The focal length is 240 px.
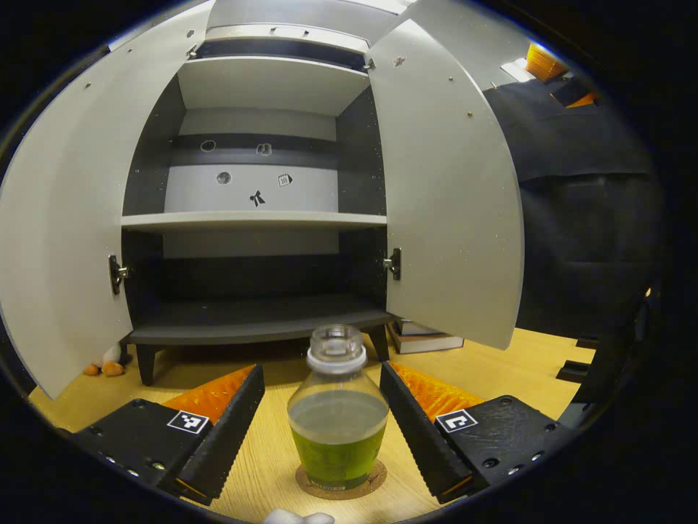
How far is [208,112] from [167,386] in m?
0.796

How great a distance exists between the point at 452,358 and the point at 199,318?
54.8 centimetres

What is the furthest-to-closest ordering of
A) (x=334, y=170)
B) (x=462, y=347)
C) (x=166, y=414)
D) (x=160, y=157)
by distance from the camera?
(x=334, y=170) > (x=462, y=347) > (x=160, y=157) > (x=166, y=414)

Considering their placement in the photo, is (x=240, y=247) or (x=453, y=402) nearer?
(x=453, y=402)

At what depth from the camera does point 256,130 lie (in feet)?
1.774

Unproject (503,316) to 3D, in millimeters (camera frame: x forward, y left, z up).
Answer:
(229, -186, -71)

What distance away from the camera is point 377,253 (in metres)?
0.477

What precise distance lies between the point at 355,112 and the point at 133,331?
75.3 cm

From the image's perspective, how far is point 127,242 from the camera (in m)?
0.255

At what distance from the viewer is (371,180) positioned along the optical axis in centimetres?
48.6

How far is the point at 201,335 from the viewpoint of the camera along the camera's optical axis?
300 millimetres

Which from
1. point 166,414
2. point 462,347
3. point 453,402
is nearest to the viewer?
point 166,414

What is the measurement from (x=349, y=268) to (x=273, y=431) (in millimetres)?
462

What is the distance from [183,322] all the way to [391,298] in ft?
1.283

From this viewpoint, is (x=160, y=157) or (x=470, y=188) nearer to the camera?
(x=470, y=188)

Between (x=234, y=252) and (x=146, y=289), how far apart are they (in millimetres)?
259

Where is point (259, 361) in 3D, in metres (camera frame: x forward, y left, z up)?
(0.448, 0.193, -0.248)

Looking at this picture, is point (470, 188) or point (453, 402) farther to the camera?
point (470, 188)

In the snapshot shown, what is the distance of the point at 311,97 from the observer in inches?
20.12

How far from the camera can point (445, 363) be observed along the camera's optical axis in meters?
0.441

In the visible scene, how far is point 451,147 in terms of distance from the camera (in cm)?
27.5

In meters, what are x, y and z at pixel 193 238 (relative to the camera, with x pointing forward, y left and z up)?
(0.499, 0.392, 0.071)

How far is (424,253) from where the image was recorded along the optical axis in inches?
13.89
